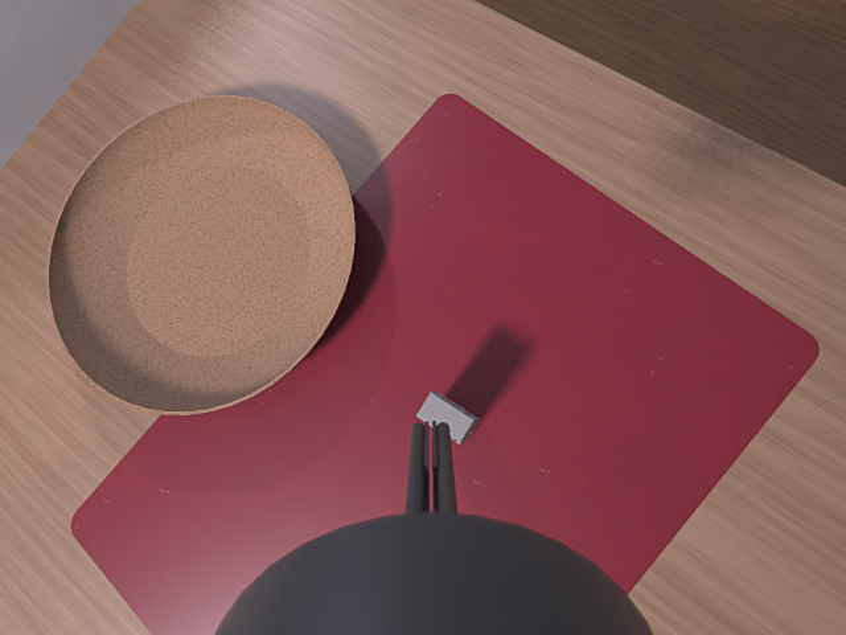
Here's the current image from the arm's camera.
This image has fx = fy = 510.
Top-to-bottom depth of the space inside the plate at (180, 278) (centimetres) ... 3.0 cm
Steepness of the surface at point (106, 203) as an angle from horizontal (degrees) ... 31°
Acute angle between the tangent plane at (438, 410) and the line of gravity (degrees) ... 90°
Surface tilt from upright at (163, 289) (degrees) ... 90°
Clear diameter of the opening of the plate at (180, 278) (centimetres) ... 23.9 cm
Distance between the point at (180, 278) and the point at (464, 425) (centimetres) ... 26.0 cm
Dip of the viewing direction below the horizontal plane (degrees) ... 76°
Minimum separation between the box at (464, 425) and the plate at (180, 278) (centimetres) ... 8.7 cm
